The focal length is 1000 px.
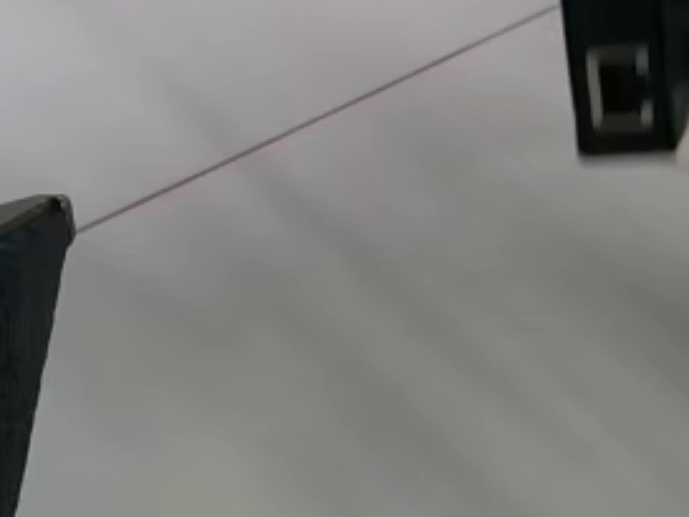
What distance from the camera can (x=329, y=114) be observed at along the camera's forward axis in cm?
32.7

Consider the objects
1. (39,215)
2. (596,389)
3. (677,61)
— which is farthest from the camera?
(596,389)

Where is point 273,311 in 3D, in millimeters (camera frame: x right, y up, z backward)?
(-19, -14, -264)

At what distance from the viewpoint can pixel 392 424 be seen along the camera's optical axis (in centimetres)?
25.2

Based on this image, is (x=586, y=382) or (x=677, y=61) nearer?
(x=677, y=61)

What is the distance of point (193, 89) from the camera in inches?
12.13

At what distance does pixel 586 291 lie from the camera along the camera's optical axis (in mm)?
313

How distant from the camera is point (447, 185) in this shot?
1.070 feet

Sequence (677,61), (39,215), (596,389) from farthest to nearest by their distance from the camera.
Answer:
(596,389)
(677,61)
(39,215)

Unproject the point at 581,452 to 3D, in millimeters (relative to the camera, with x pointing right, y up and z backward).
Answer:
(62, -50, -266)

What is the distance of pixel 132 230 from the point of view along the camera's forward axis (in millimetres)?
265

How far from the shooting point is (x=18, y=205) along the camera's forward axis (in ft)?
0.311

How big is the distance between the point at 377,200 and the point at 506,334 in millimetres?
57

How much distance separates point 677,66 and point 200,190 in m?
0.134

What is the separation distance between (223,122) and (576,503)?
0.148 metres

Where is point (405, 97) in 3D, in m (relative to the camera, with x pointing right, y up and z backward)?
(0.021, 0.057, -0.352)

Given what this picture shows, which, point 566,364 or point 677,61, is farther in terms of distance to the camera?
point 566,364

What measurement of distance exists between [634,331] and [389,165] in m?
0.091

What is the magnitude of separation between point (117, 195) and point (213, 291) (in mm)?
39

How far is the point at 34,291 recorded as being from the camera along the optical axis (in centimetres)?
8.9

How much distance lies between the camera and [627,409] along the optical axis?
0.282m

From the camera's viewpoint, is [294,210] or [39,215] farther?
[294,210]

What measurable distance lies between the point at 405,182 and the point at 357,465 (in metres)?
0.108
